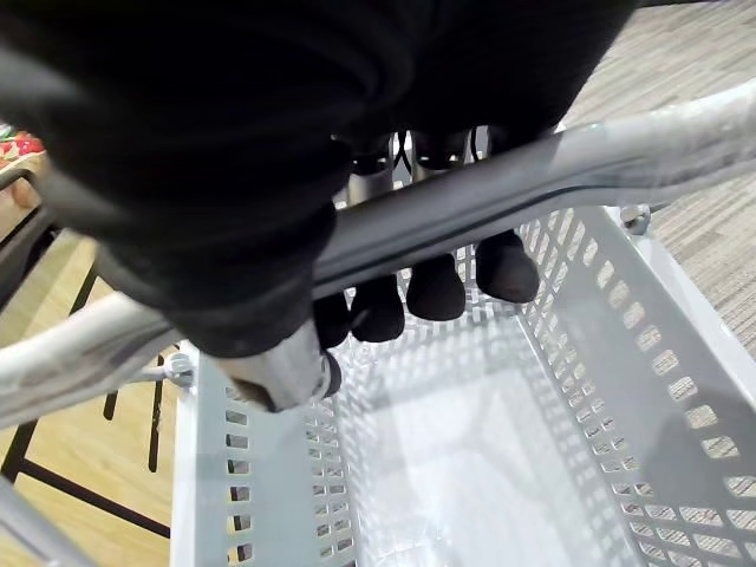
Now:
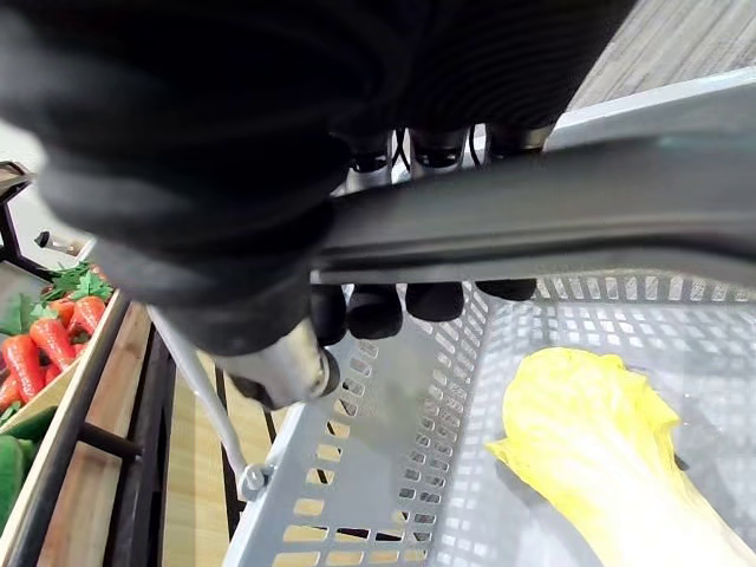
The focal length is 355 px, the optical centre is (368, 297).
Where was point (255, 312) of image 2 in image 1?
on the gripper
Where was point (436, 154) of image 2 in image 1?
on the gripper
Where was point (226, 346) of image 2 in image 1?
on the gripper
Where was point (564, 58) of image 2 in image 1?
on the gripper
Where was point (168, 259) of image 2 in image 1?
on the gripper
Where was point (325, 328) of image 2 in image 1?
on the gripper
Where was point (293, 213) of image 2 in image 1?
on the gripper
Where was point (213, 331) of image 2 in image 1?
on the gripper
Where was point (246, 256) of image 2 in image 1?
on the gripper
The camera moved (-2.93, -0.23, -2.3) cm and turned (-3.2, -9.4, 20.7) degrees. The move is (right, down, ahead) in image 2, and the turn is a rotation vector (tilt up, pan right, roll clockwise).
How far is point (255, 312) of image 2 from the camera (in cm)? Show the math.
In image 1: it moves with the camera, so can't triangulate
Depth by eye ≈ 6.3 cm
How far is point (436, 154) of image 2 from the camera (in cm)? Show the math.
In image 1: it moves with the camera, so can't triangulate
Depth by eye ≈ 10.1 cm
